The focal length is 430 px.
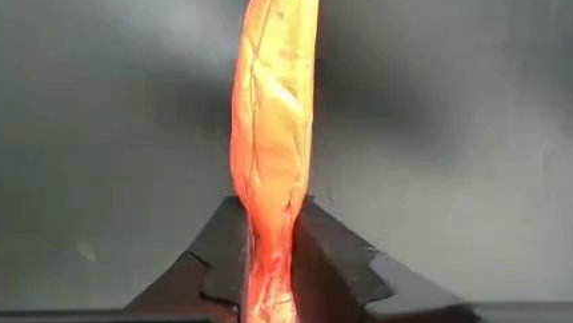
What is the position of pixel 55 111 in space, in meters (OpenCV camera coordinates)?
(-0.086, -0.019, 0.152)

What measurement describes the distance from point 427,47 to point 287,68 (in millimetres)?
69

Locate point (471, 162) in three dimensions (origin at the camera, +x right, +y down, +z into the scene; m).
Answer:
(0.061, 0.000, 0.153)

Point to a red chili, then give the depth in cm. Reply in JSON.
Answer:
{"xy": [271, 96], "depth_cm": 9.1}

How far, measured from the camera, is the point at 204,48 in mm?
143

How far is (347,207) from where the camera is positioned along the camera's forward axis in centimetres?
16.1

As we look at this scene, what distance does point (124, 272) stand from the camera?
17.5 centimetres

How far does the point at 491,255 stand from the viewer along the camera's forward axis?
0.163 metres

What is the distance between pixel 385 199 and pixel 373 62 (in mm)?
49

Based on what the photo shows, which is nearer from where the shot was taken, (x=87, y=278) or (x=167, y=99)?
(x=167, y=99)

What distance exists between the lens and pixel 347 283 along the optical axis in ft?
0.218

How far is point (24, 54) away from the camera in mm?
145

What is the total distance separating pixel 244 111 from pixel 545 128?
0.351 feet

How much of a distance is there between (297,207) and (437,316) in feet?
0.171

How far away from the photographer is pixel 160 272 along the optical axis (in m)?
0.174

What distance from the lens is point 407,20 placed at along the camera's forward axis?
138 mm

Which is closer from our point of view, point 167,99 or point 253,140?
point 253,140

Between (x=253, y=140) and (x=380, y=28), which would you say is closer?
(x=253, y=140)
